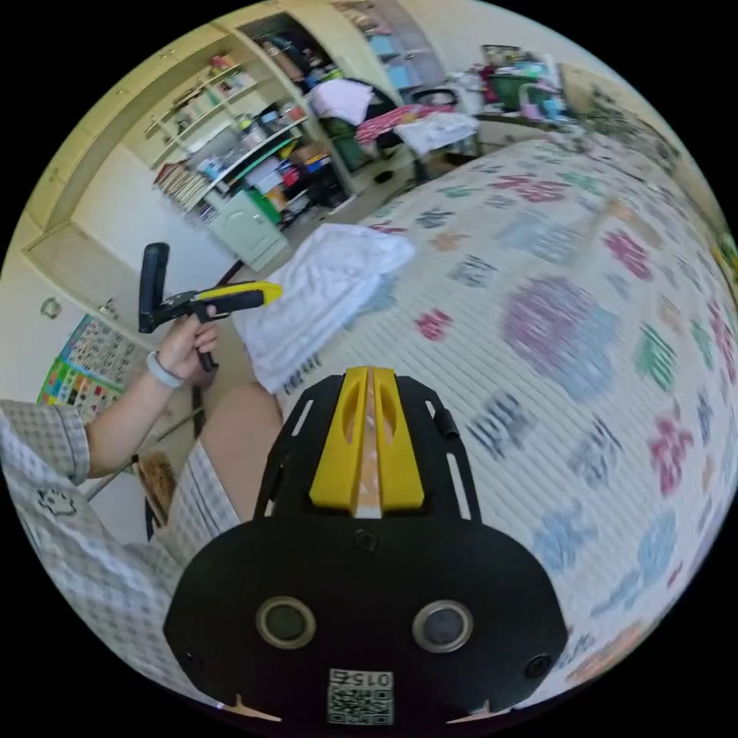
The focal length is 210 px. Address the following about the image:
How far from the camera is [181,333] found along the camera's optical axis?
0.211 m

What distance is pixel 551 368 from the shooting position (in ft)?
0.559

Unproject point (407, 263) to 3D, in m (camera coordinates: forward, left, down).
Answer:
(0.318, -0.058, -0.178)

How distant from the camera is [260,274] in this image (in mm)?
1784

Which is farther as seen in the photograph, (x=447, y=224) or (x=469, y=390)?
(x=447, y=224)

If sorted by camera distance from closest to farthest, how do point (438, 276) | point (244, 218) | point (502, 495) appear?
point (502, 495) → point (438, 276) → point (244, 218)

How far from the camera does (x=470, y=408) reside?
0.199 meters

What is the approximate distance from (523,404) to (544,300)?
134 mm

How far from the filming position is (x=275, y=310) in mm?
340

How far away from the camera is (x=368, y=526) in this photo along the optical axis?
0.047m

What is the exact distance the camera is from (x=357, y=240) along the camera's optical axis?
329 millimetres

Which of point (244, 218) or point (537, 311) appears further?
point (244, 218)

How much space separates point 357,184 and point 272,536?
2.339 metres

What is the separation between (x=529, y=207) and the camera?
0.267 metres

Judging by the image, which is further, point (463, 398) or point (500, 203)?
point (500, 203)

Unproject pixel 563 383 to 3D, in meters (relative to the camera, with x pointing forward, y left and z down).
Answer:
(0.161, -0.189, 0.010)

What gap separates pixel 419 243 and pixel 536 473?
368 mm

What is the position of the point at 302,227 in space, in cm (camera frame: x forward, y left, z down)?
(177.2, 67.0, -143.9)

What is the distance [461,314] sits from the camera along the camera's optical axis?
9.69 inches

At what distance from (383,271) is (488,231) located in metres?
0.194

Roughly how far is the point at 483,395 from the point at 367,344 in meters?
0.158

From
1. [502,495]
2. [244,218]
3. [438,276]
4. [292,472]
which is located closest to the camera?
[292,472]
